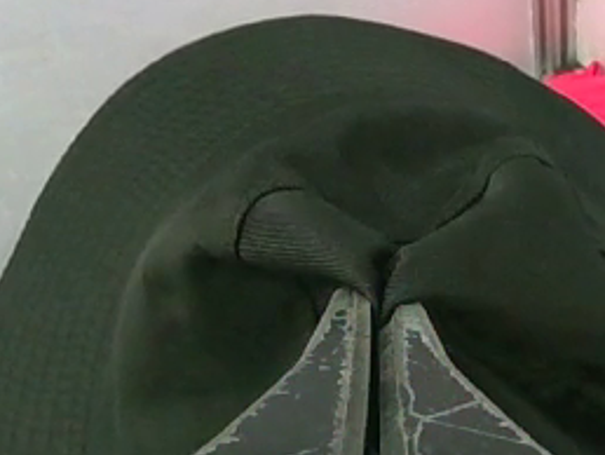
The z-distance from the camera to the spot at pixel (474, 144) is 18 cm.
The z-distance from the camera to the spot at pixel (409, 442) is 9 cm.
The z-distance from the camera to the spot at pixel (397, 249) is 15 cm.
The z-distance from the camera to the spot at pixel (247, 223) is 16 cm.
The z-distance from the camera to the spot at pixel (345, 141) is 18 cm.
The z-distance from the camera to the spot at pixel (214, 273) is 17 cm.
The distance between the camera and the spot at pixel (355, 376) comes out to 10 cm.
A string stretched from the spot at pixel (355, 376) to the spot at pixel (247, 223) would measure 6 cm.
